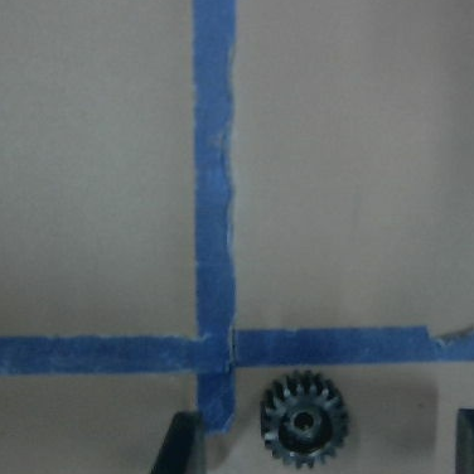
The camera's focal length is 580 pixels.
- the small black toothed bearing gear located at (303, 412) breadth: 24 mm
